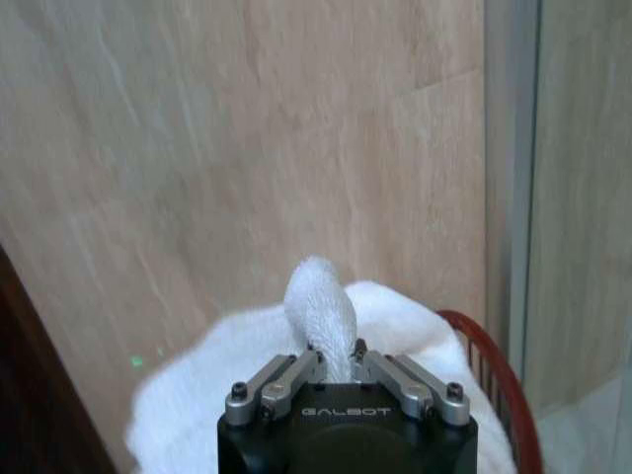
Input: More than 500 mm between the camera and the spot at (x=117, y=182)? Answer in JSON.
Output: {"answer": false}
Input: how far away is the spot at (x=205, y=285) from the camera in this shot
I need it in millimetres. Answer in JSON.
Output: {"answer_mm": 336}
Input: So how far away from us is the spot at (x=418, y=63) in this picture, in millimetres? Answer in JSON.
Output: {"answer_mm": 327}
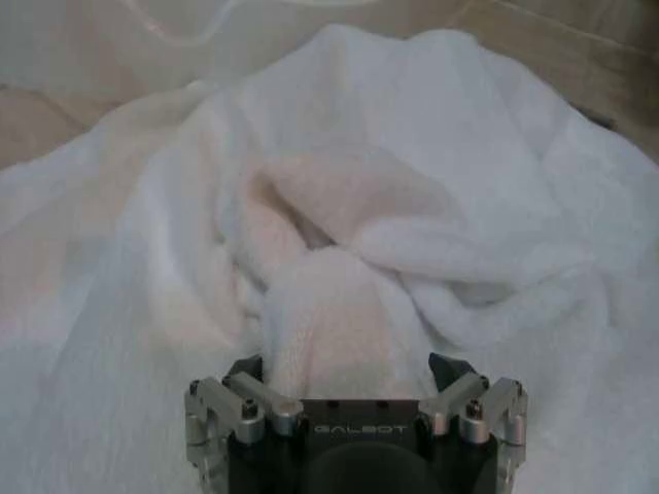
Input: More than 200 mm between the camera and the spot at (x=246, y=127)? Answer in JSON.
Output: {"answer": true}
Input: how far away is the spot at (x=195, y=247) from the camera in this shot
I need it in millimetres. Answer in JSON.
Output: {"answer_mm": 271}
Input: So how far away from us is the spot at (x=161, y=108) in this picture, in millimetres? Answer in JSON.
Output: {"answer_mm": 390}
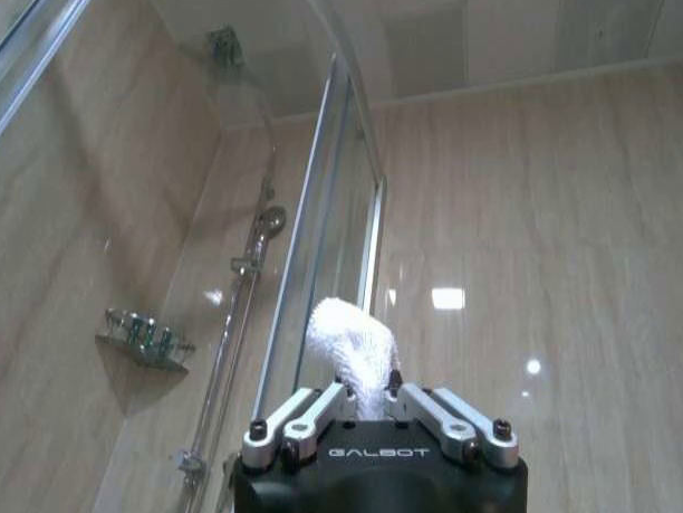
Input: More than 600 mm between the camera and the spot at (x=114, y=212)? Answer in JSON.
Output: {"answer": true}
Input: how far away is the spot at (x=420, y=273) from the camera in this shot
I need it in millimetres. Answer in JSON.
Output: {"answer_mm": 1190}
Input: So how far away from us is the spot at (x=136, y=364) in this picture, in millimetres? Answer in JSON.
Output: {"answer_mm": 1340}
